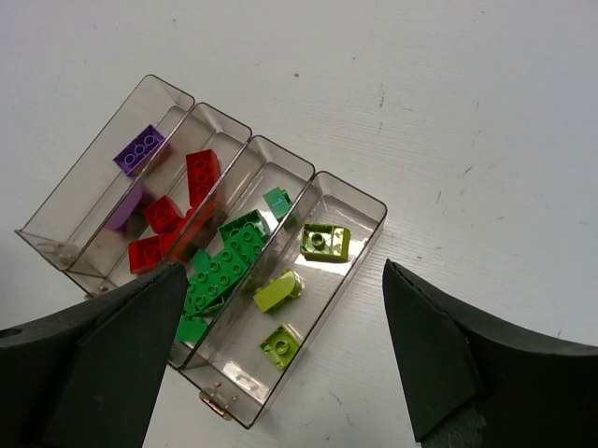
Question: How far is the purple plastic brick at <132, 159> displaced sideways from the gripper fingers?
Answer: Left: 7.8 in

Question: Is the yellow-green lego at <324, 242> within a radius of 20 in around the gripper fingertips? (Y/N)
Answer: Y

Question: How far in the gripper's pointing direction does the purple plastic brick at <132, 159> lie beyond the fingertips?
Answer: 10.4 in

